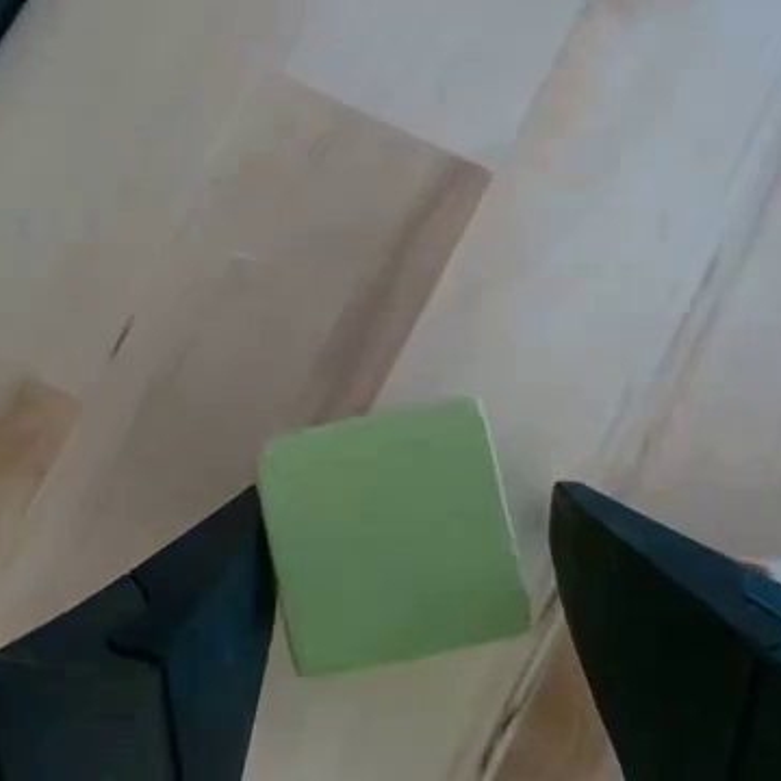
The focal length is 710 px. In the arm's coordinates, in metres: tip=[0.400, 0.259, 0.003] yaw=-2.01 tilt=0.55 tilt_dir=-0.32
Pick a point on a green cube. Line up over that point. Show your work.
Green cube: at (389, 528)
Where the gripper would land: (423, 511)
Offset right in the image ~ -0.005 m
Offset up in the image ~ -0.002 m
Image right, in the arm's axes = (cos(yaw), sin(yaw)) = (cos(-2.01), sin(-2.01)) = (-0.425, -0.905)
Image up, in the arm's axes = (-sin(yaw), cos(yaw)) = (0.905, -0.425)
Move = offset right * image right + offset up * image up = -0.005 * (-0.425, -0.905) + (-0.002) * (0.905, -0.425) = (0.000, 0.005) m
Target = tip + move = (0.400, 0.259) + (0.000, 0.005) = (0.400, 0.264) m
Distance to move = sqrt(0.000**2 + 0.005**2) = 0.005 m
Lined up before moving (within 0.02 m)? 0.005 < 0.02, so yes
